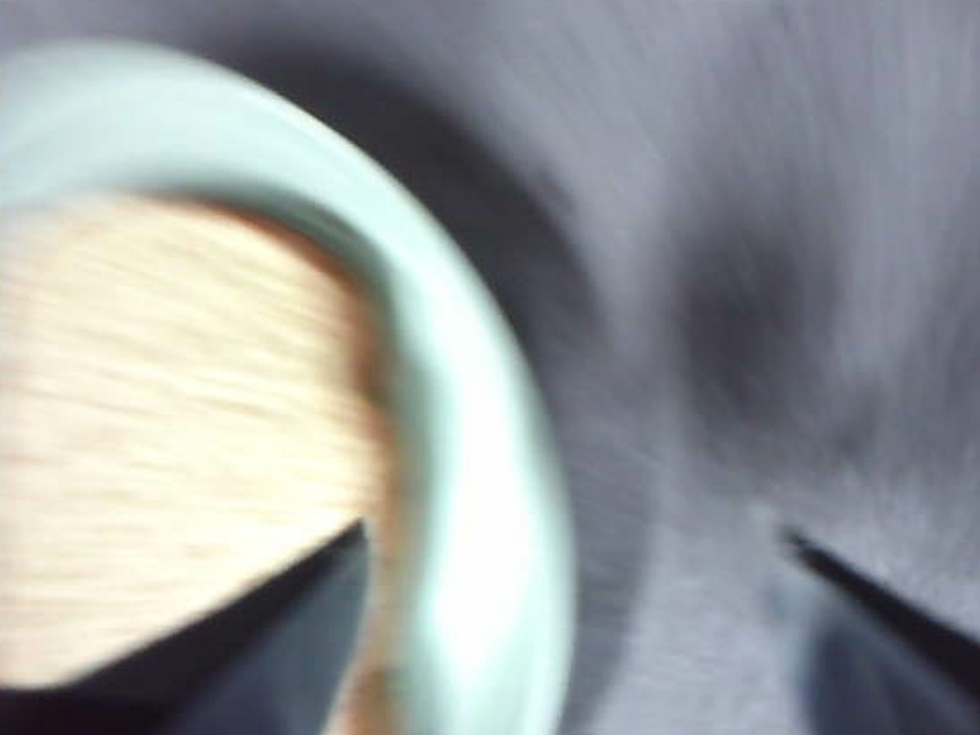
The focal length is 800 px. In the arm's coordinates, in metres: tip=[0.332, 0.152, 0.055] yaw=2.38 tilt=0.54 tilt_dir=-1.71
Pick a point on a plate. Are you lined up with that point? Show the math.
Plate: at (91, 114)
Going straight down, the gripper lands at: (628, 516)
Gap right in the picture ≈ -0.114 m
Gap up in the picture ≈ 0.086 m
Picture right, in the arm's axes = (cos(yaw), sin(yaw)) = (cos(2.38), sin(2.38)) = (-0.724, 0.690)
Picture up, in the arm's axes = (-sin(yaw), cos(yaw)) = (-0.690, -0.724)
Move = gap right × picture right + gap up × picture up = -0.114 × (-0.724, 0.690) + 0.086 × (-0.690, -0.724) = (0.023, -0.141) m
Goal = tip + move = (0.332, 0.152) + (0.023, -0.141) = (0.355, 0.011) m
Length of the move = √(0.023² + (-0.141)²) = 0.143 m
Lined up (within 0.02 m)? 0.143 ≥ 0.02, so no
